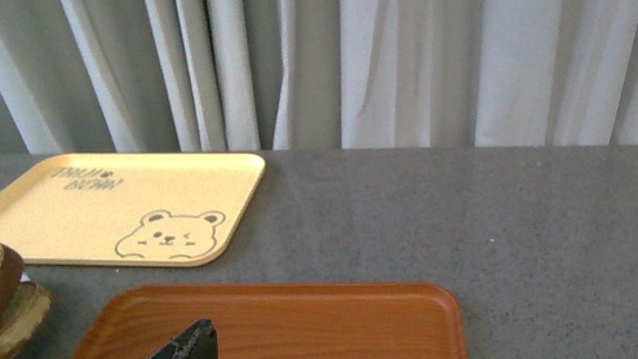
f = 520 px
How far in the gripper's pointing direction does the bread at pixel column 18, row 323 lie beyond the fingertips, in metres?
Approximately 0.205 metres
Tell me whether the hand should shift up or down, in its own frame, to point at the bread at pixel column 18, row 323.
Down
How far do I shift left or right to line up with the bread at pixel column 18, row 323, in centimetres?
27.6 centimetres left
